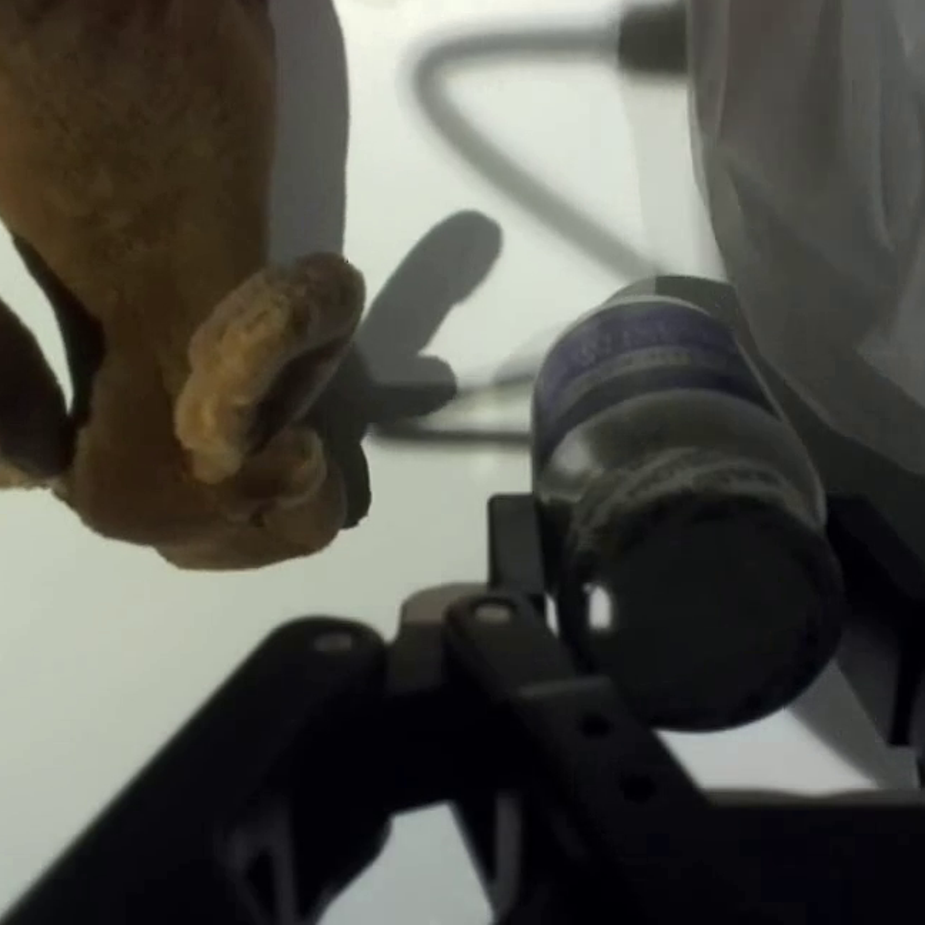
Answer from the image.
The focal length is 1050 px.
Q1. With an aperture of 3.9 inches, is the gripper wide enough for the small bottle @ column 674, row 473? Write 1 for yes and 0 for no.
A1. 1

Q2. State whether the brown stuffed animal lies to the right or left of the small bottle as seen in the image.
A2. Left.

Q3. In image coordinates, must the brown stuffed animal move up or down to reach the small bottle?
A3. Down.

